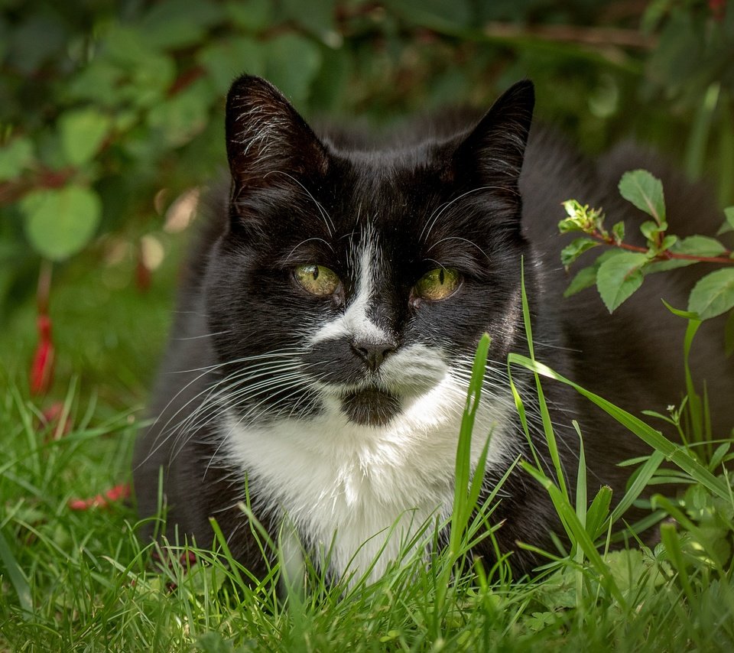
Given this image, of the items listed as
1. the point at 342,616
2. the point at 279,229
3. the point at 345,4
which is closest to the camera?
the point at 342,616

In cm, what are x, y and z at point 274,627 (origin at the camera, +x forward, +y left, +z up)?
(129, 13, -43)

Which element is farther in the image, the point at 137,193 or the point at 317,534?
the point at 137,193

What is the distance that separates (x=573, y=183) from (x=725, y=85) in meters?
0.67

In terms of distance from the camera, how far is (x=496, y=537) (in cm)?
150

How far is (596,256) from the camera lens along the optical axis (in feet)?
6.25

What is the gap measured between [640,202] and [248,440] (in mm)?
785

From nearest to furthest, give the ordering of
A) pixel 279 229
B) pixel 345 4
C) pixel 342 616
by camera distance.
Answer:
pixel 342 616 < pixel 279 229 < pixel 345 4

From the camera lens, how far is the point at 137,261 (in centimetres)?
380

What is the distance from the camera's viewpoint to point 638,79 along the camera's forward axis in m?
2.88

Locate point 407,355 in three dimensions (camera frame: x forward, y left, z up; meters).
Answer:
(1.39, -0.06, -0.05)

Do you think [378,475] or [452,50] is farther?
[452,50]

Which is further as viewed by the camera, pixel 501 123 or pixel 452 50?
pixel 452 50

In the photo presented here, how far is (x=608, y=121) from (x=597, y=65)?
0.37 m

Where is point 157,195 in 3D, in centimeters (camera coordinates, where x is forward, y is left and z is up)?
(302, 70, 44)

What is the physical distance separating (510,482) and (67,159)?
1.59 metres

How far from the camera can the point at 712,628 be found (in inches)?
44.8

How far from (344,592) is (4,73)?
74.7 inches

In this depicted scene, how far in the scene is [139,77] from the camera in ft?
7.80

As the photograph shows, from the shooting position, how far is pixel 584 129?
127 inches

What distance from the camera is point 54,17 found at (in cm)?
258

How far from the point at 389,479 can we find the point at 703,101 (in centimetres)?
161

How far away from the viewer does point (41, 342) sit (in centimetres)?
254
